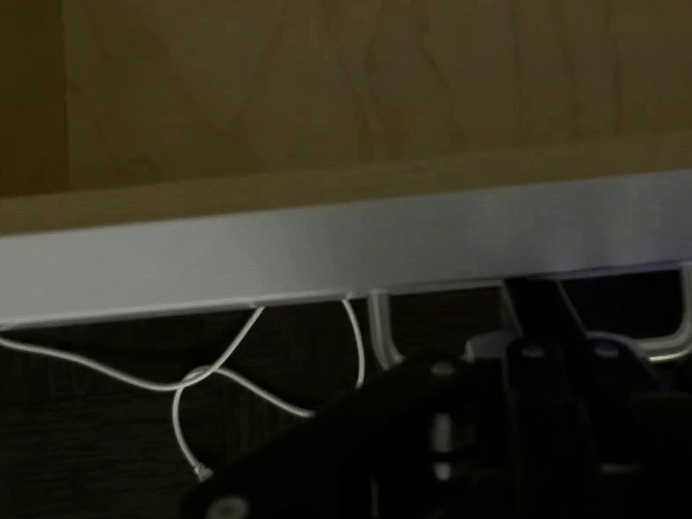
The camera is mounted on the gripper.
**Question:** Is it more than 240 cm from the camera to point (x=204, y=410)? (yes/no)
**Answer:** no

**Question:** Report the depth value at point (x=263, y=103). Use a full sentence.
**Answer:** Point (x=263, y=103) is at a depth of 24.9 cm.

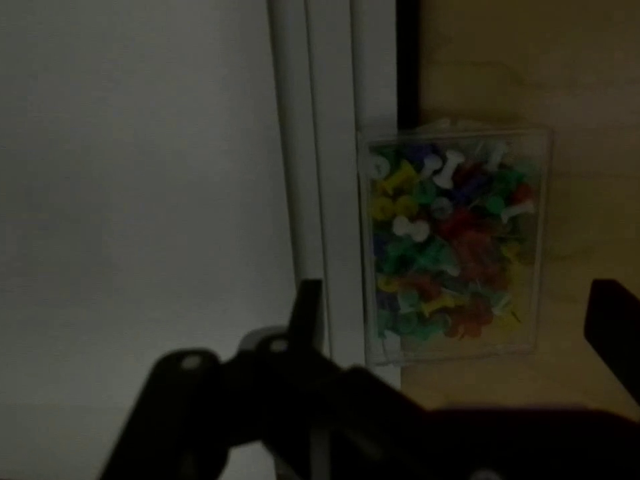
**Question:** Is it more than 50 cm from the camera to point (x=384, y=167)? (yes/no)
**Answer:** no

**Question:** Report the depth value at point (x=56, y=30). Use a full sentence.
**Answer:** Point (x=56, y=30) is at a depth of 20.0 cm.

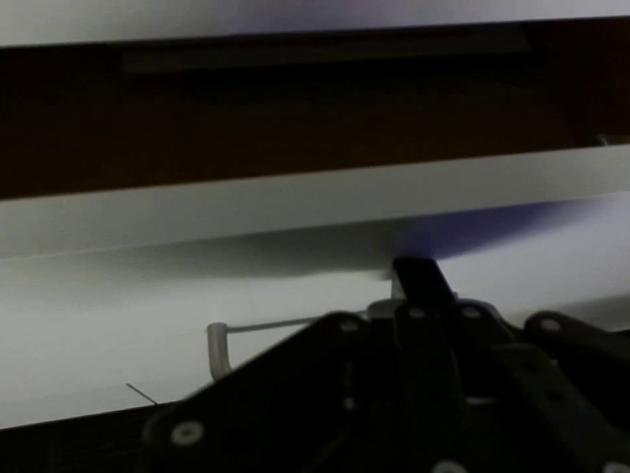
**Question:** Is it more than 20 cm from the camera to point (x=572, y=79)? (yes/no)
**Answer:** yes

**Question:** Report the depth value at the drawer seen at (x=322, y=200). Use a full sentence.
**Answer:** The drawer seen at (x=322, y=200) is at a depth of 13.6 cm.

